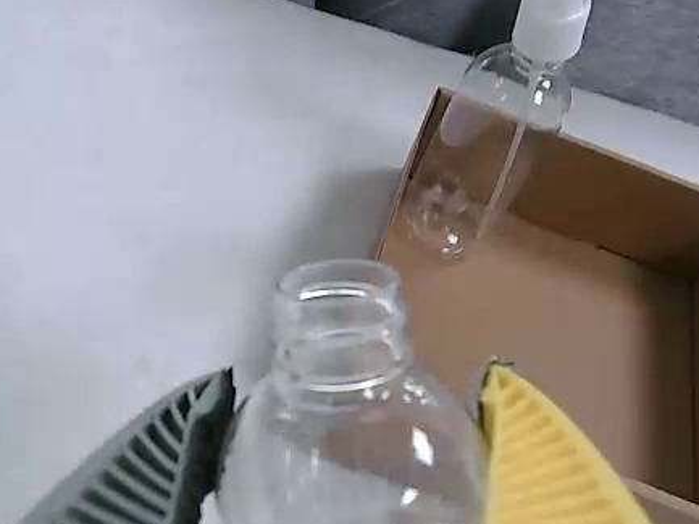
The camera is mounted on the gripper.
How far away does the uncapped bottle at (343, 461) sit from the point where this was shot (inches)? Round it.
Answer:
approximately 4 in
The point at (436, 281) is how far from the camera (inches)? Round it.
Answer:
approximately 13 in
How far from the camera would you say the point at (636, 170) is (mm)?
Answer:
approximately 313 mm
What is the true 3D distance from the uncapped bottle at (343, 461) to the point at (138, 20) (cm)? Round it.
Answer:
approximately 33 cm
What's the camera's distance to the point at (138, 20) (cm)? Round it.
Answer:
approximately 38 cm
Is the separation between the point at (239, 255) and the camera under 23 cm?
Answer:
no
